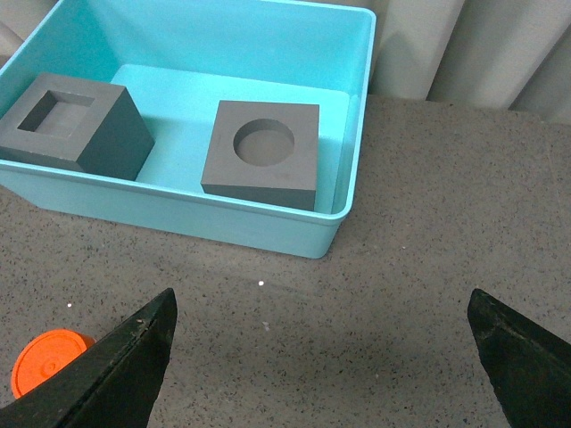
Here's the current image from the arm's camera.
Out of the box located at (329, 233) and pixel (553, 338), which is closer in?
Pixel (553, 338)
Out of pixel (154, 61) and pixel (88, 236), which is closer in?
Pixel (88, 236)
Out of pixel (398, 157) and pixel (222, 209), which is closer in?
Pixel (222, 209)
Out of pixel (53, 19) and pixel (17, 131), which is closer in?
Pixel (17, 131)
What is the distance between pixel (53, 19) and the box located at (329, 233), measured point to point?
0.348 meters
